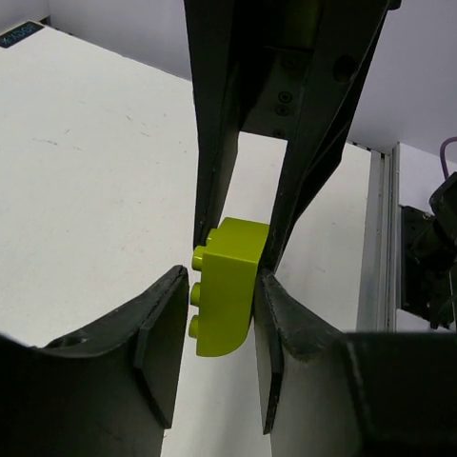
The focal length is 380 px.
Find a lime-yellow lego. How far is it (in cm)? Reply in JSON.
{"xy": [228, 261], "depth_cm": 12.6}
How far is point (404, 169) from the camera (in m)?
0.684
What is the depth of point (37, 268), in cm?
40.5
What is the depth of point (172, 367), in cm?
10.4
